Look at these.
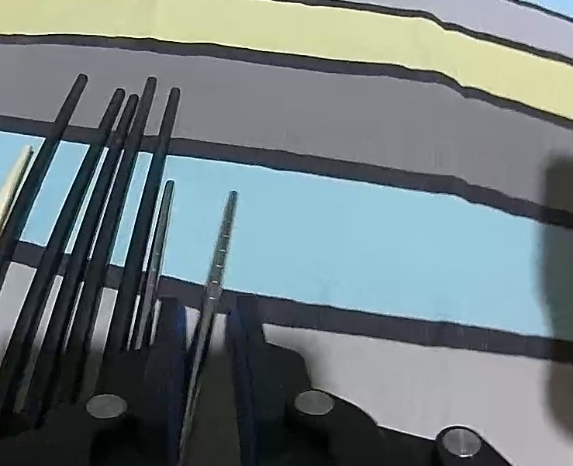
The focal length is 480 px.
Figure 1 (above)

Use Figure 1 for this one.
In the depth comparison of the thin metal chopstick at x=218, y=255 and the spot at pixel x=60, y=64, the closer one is the thin metal chopstick at x=218, y=255.
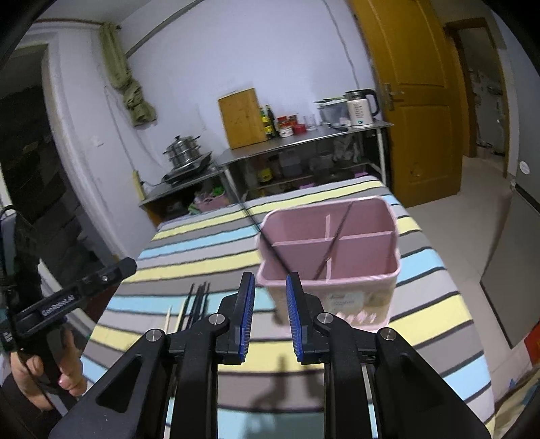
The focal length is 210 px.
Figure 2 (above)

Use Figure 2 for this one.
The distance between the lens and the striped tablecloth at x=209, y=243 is 0.523 m.
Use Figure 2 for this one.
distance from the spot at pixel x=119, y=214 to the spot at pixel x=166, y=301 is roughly 1.158 m
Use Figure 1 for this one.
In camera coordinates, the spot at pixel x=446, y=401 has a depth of 0.120 m.
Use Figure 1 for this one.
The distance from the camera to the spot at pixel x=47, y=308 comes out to 0.125 m.
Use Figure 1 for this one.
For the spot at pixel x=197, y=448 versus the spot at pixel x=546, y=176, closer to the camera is the spot at pixel x=197, y=448.
